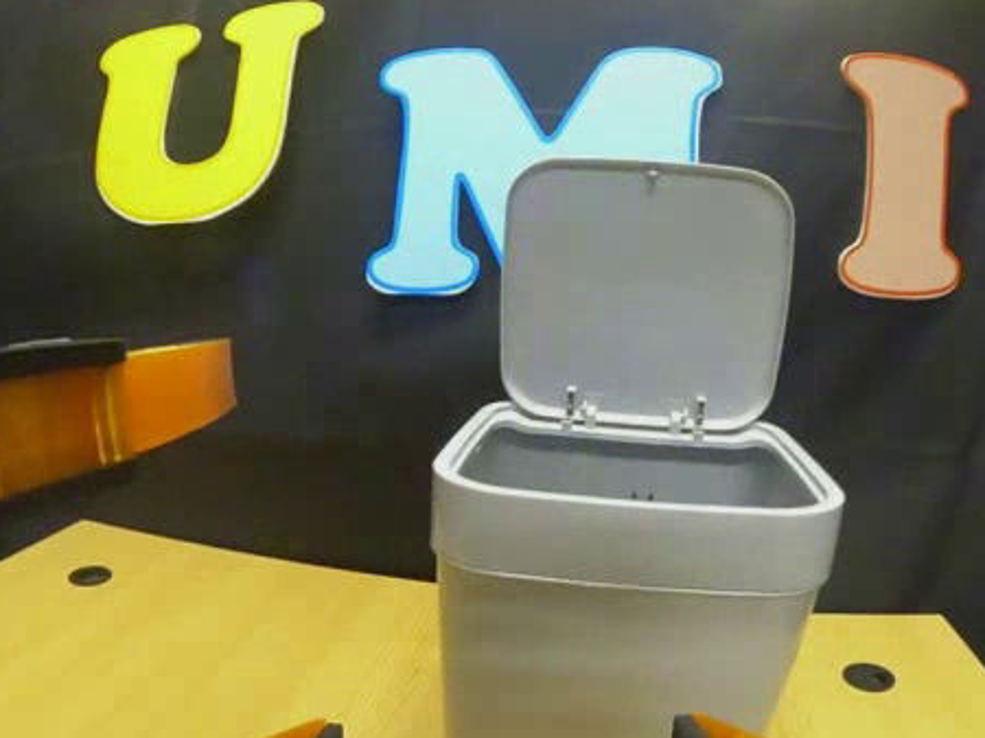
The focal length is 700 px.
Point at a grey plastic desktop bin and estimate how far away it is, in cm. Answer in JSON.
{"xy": [631, 509], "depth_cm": 27.4}
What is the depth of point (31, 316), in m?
0.712
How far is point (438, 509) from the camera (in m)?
0.308
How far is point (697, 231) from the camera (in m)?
0.405
